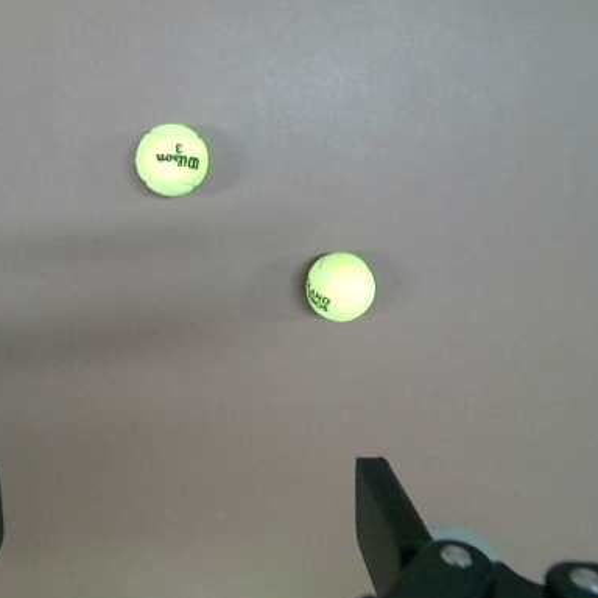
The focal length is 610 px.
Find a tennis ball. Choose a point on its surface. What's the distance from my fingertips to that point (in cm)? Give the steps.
Where the fingertips would meet: pixel (178, 469), depth ≈ 16.4 cm
Tennis ball: pixel (172, 154), depth ≈ 54.9 cm
Forward = object depth − fingertip depth = 54.9 − 16.4 = 38.5 cm
Right of the fingertips ≈ -3.2 cm
Down from the fingertips ≈ -14.6 cm
Straight-line distance = √(forward² + right² + down²) = √(38.5² + (-3.2)² + (-14.6)²) = 41.3 cm
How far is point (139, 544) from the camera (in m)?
0.690
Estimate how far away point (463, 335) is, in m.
0.644
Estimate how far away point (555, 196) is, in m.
0.618
